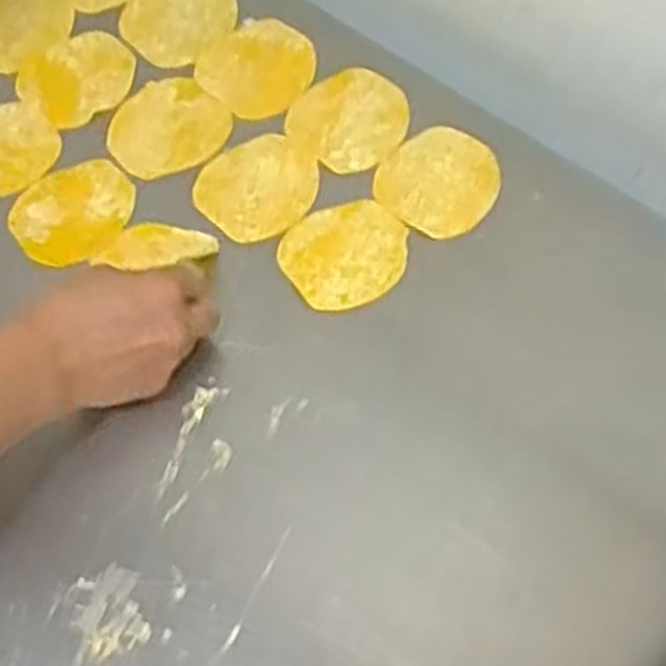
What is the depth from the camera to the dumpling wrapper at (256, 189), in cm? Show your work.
Opposite edges: (216, 230), (309, 153)
Physical size across the line of sight: about 8.0 cm
Size in the image = sqrt((309 - 216)^2 + (230 - 153)^2) = 121 px
Focal length: about 990 px
Depth = focal length * physical size / size in the image = 990 * 8.0 / 121 = 65.5 cm
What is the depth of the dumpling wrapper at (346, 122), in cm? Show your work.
Opposite edges: (386, 78), (315, 160)
Physical size across the line of sight: about 7.5 cm
Size in the image = sqrt((386 - 315)^2 + (160 - 78)^2) = 108 px
Depth = focal length * physical size / size in the image = 990 * 7.5 / 108 = 68.8 cm
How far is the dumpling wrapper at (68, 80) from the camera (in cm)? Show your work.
Opposite edges: (22, 100), (131, 52)
Physical size across the line of sight: about 8.4 cm
Size in the image = sqrt((131 - 22)^2 + (100 - 52)^2) = 119 px
Depth = focal length * physical size / size in the image = 990 * 8.4 / 119 = 69.9 cm
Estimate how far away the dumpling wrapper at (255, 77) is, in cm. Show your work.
Opposite edges: (295, 28), (223, 105)
Physical size across the line of sight: about 7.4 cm
Size in the image = sqrt((295 - 223)^2 + (105 - 28)^2) = 105 px
Depth = focal length * physical size / size in the image = 990 * 7.4 / 105 = 69.8 cm
